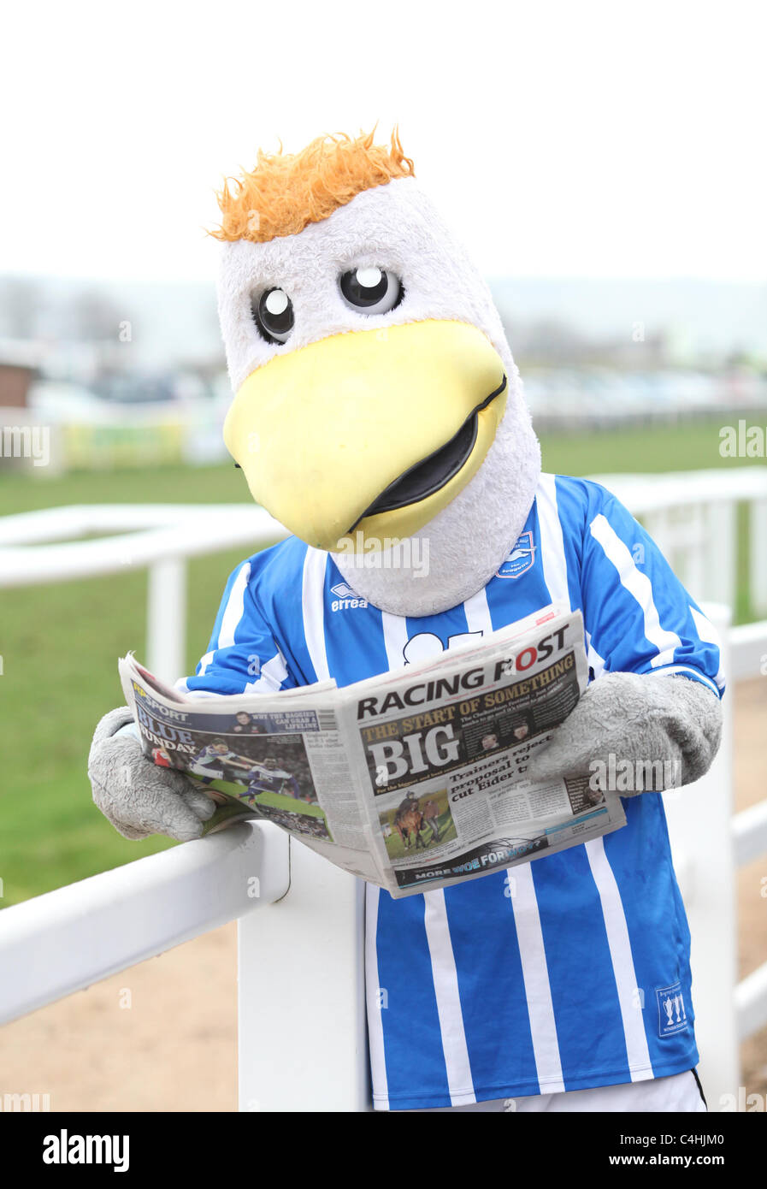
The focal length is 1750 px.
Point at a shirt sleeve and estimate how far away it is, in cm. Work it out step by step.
Position in the image: (639, 603)
Endpoints: (591, 487), (720, 695)
Size in the image = √((720 - 591)² + (695 - 487)²) = 245 px
Actual size ≈ 27.1 cm
Distance = focal length × actual size / size in the image = 1750 × 27.1 / 245 = 193.6 cm
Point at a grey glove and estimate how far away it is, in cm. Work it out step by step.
Position in the image: (636, 732)
Endpoints: (532, 759), (720, 716)
Size in the image = √((720 - 532)² + (759 - 716)²) = 193 px
Actual size ≈ 19.5 cm
Distance = focal length × actual size / size in the image = 1750 × 19.5 / 193 = 176.8 cm
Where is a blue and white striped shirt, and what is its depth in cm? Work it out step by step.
Position in the image: (557, 913)
Endpoints: (544, 476), (557, 1089)
Size in the image = √((557 - 544)² + (1089 - 476)²) = 613 px
Actual size ≈ 69.3 cm
Distance = focal length × actual size / size in the image = 1750 × 69.3 / 613 = 197.8 cm
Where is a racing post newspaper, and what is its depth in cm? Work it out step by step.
Position in the image: (398, 758)
Endpoints: (145, 754), (620, 801)
Size in the image = √((620 - 145)² + (801 - 754)²) = 477 px
Actual size ≈ 45.9 cm
Distance = focal length × actual size / size in the image = 1750 × 45.9 / 477 = 168.4 cm
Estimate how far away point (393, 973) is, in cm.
198.7
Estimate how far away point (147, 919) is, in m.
1.623
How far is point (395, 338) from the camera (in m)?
1.876
